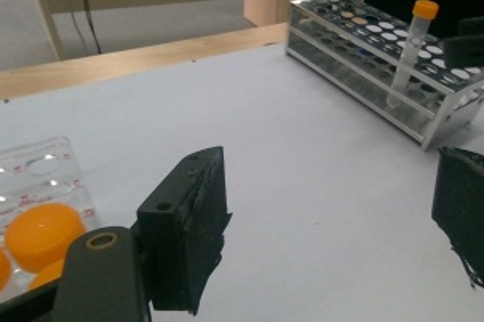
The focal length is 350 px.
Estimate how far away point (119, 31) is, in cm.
193.0
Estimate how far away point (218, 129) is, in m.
0.348
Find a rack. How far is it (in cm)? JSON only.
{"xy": [372, 47], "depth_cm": 37.1}
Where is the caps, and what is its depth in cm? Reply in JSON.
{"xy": [40, 231], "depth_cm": 10.7}
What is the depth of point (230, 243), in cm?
25.6
